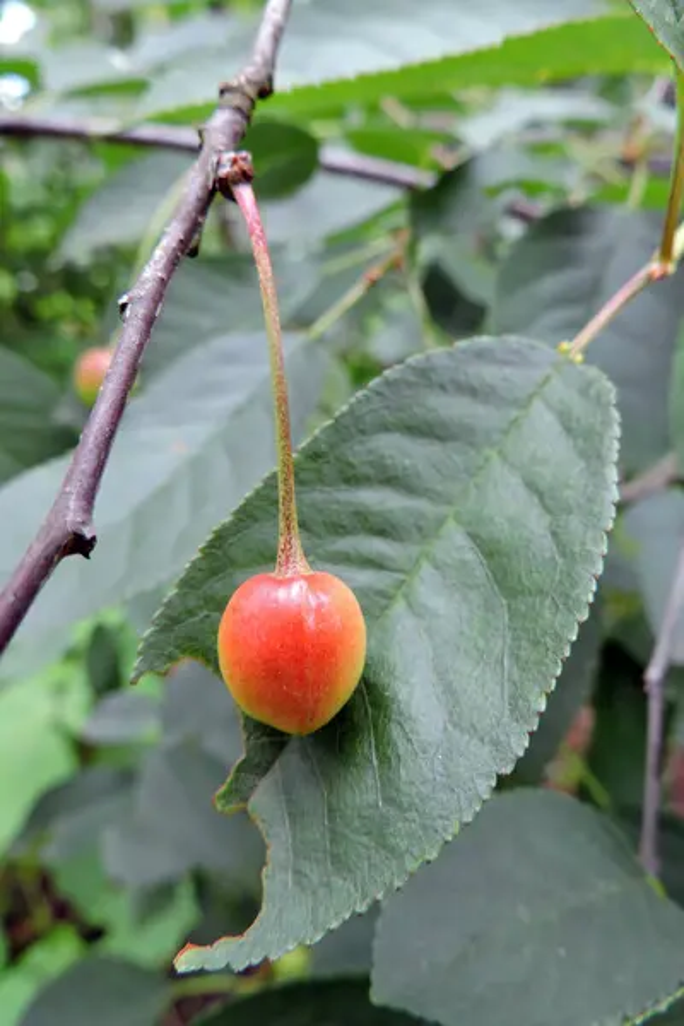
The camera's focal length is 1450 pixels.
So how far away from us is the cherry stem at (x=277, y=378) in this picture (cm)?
14.1
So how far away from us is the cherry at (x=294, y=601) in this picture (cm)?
14.1
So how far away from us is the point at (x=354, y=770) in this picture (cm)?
15.0
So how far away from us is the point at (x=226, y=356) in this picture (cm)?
23.1
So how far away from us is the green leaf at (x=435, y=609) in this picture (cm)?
15.7
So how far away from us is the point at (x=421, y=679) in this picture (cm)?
15.3
